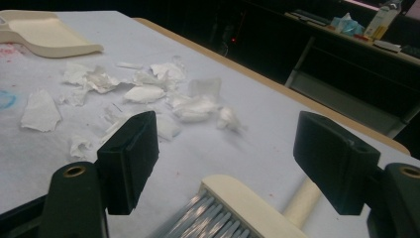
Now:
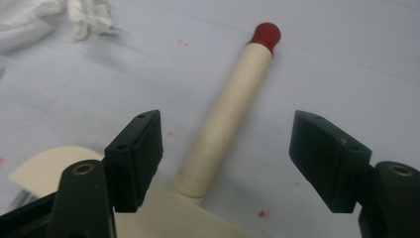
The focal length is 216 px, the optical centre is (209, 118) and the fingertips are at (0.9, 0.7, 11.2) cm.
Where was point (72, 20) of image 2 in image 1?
[222, 118]
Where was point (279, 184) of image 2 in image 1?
out of view
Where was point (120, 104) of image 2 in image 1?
[241, 168]
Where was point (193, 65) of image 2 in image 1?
[282, 163]
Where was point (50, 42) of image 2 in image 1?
[203, 124]
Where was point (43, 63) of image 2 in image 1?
[201, 134]
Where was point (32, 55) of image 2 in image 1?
[196, 128]
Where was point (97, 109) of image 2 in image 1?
[229, 166]
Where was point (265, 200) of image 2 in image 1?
out of view
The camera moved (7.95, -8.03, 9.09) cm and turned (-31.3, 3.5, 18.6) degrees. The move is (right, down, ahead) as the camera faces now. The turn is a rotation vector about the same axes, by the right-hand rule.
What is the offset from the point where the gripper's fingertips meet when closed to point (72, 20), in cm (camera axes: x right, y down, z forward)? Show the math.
Same point in image 1: (222, 118)
Lens distortion: small
Corrected for the turn = (222, 118) rotated by (31.3, -3.5, -18.6) degrees = (187, -14)
Shift in x = 187 - 72 = 115 px
Pixels from centre = 187 - 209 = -22 px
Depth = (focal length × move right - pixels from centre × move ahead) / shift = (216 × 7.95 - (-22) × 9.09) / 115 = (1717.2 - (-199.98)) / 115 = 1917.18 / 115 = 16.7 cm
Right of the camera ≈ -10.7 cm
Down from the camera ≈ -7.7 cm
From the fingertips = (right, down, depth) - fingertips = (-10.7, -7.7, 16.7) - (0.9, 0.7, 11.2) = (-11.6, -8.4, 5.5) cm
Between the fingers? no
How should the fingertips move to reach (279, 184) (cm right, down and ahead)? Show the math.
Same point in image 1: out of view, so can't triangulate
Estimated depth ≈ 13.8 cm
Right of the camera = (x - centre x) × depth / focal length = (279 - 209) × 13.8 / 216 = 4.5 cm
Down from the camera = (y - centre y) × depth / focal length = (184 - 118) × 13.8 / 216 = 4.2 cm
From the fingertips = (right, down, depth) - fingertips = (4.5, 4.2, 13.8) - (0.9, 0.7, 11.2) = (3.6, 3.5, 2.6) cm
Between the fingers? no
